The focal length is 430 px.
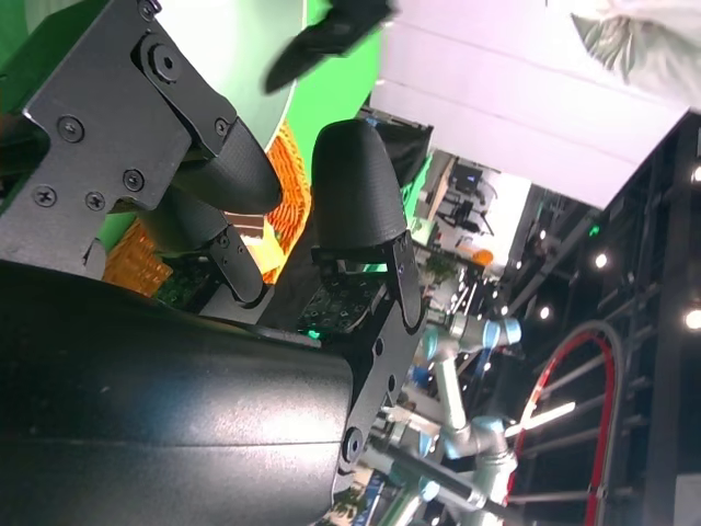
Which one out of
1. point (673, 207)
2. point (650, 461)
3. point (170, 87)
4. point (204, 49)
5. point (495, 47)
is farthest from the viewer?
point (673, 207)

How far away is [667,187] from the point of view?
452.2 cm

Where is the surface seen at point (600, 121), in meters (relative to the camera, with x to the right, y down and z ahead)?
(1.356, -0.781, 2.329)

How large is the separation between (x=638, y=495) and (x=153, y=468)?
446.0 centimetres

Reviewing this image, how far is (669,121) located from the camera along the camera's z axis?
216.8 centimetres

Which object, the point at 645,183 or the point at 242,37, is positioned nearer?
the point at 242,37

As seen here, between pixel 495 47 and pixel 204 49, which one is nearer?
pixel 204 49

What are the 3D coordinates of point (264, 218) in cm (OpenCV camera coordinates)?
(-9.4, -4.5, 44.1)

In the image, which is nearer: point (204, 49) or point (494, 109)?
point (204, 49)

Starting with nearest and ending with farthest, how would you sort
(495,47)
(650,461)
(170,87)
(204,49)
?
(170,87) < (204,49) < (495,47) < (650,461)

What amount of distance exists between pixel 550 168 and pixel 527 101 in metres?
0.478

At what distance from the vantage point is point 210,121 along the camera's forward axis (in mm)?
109

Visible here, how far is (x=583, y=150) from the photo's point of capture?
250.2 cm

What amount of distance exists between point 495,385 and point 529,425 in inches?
28.81

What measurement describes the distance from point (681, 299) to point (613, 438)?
133.7cm

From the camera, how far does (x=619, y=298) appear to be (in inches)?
189.76

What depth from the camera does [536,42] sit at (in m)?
2.208

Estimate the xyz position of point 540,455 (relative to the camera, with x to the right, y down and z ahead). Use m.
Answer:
(2.232, 2.332, 5.084)

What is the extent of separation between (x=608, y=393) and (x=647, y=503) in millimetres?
1161

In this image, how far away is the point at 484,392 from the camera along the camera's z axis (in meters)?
5.981

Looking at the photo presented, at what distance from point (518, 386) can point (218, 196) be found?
6568mm

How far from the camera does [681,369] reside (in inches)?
130.03

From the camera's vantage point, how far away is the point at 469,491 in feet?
2.731
